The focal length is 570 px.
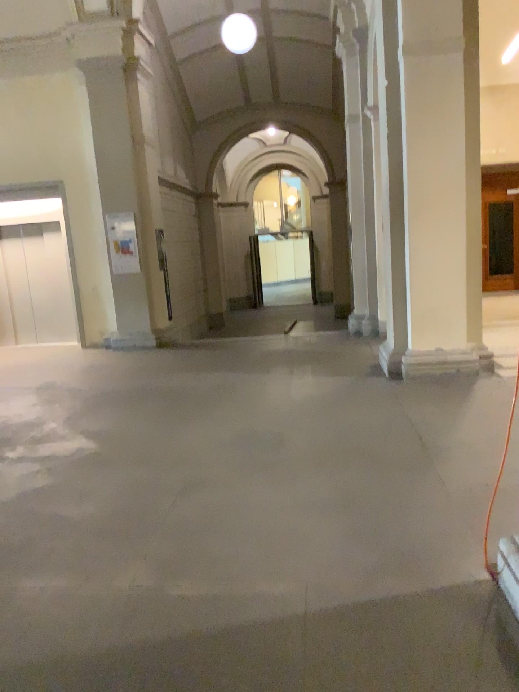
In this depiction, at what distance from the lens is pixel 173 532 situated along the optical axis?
303 cm

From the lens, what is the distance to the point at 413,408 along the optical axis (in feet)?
15.8

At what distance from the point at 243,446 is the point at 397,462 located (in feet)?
3.78

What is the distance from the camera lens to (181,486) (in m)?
3.62

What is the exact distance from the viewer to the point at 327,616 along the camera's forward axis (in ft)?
7.44

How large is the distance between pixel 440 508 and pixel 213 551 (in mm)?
1228

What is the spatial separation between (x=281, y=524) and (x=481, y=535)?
1.01 meters

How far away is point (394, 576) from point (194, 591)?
87 cm

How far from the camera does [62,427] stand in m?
4.97

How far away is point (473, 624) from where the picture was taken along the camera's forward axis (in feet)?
7.07

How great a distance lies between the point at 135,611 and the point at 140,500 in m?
1.09

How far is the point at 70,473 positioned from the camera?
3957 millimetres

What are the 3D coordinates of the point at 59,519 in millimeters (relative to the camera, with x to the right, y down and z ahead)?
(-1137, 1032, 3281)

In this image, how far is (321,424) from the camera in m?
4.62

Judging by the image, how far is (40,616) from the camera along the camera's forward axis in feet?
7.91

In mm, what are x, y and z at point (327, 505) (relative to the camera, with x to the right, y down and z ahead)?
(385, 935, 3211)

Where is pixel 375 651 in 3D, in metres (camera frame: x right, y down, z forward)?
(0.42, 1.12, 2.06)
